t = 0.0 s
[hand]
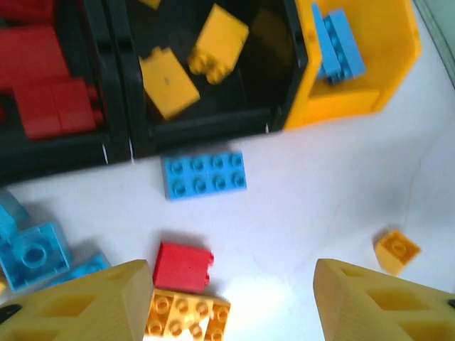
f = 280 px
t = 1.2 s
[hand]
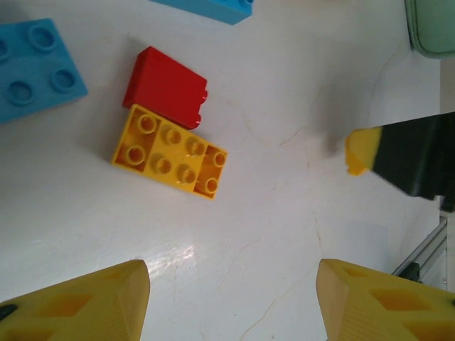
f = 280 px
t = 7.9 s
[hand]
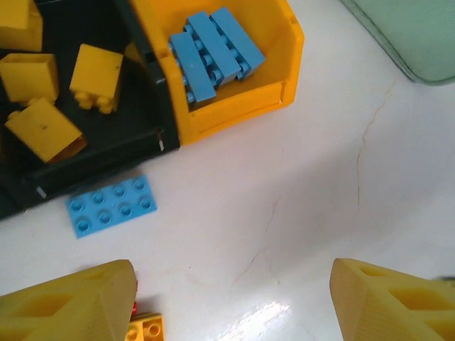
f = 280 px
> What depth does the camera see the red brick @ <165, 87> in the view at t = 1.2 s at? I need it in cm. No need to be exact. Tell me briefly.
It's 15 cm away.
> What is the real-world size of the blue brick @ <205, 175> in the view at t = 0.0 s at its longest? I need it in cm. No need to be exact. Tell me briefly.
I'd put the blue brick @ <205, 175> in the view at t = 0.0 s at 6 cm.
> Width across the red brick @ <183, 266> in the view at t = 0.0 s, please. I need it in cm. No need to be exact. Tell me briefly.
It measures about 4 cm.
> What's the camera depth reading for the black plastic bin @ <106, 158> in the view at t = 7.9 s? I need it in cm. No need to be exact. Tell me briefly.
20 cm from the camera.
